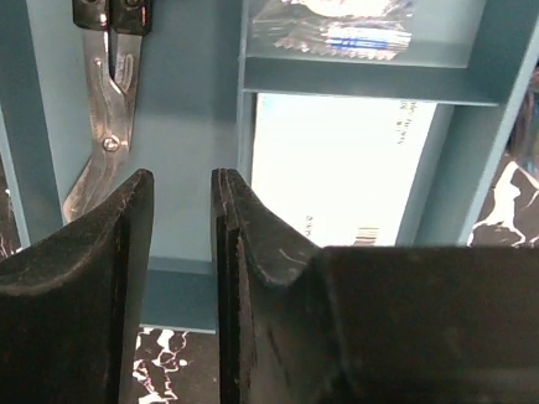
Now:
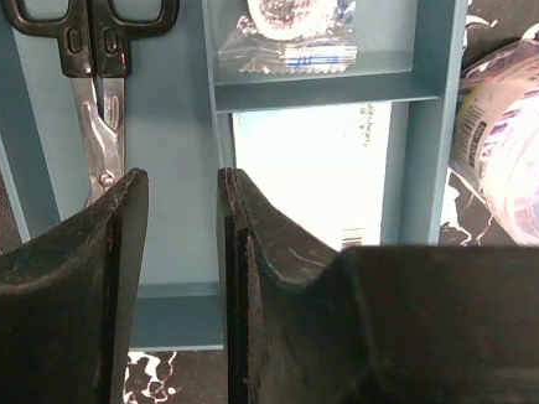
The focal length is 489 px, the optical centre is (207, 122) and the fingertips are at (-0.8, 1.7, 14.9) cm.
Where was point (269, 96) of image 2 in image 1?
[302, 78]
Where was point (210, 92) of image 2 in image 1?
[239, 65]
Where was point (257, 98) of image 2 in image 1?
[288, 79]
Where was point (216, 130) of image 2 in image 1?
[240, 108]
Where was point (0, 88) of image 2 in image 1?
[1, 33]
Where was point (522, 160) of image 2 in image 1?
out of view
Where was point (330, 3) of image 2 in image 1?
out of view
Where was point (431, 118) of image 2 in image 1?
[480, 126]
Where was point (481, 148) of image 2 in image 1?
out of view
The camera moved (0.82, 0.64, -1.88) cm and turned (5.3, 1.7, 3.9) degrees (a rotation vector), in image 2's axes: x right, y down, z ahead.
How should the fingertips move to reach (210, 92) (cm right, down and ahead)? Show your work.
Same point in image 1: (239, 65)
Lens distortion: small
Corrected for the turn = (239, 65) rotated by (-5.3, -1.7, -3.9) degrees = (222, 109)
Disparity in y = 109 - 92 = 17 px
Pixels from centre = 109 - 122 = -13 px
Depth = (focal length · move down - pixels from centre · move ahead) / disparity = (489 · 0.64 - (-13) · (-1.88)) / 17 = (312.96 - 24.44) / 17 = 288.52 / 17 = 17.0 cm
Right of the camera = (x - centre x) · depth / focal length = (210 - 207) · 17.0 / 489 = 0.1 cm
Down from the camera = (y - centre y) · depth / focal length = (92 - 122) · 17.0 / 489 = -1.0 cm
Offset = (right, down, depth) - fingertips = (0.1, -1.0, 17.0) - (-0.8, 1.7, 14.9) = (0.9, -2.7, 2.1) cm
Between the fingers? no
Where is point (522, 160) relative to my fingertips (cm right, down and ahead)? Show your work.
Same point in image 1: out of view, so can't triangulate
Estimated depth ≈ 13.9 cm
Right of the camera = (x - centre x) · depth / focal length = (522 - 207) · 13.9 / 489 = 9.0 cm
Down from the camera = (y - centre y) · depth / focal length = (160 - 122) · 13.9 / 489 = 1.1 cm
Offset = (right, down, depth) - fingertips = (9.0, 1.1, 13.9) - (-0.8, 1.7, 14.9) = (9.8, -0.6, -1.0) cm
Between the fingers? no
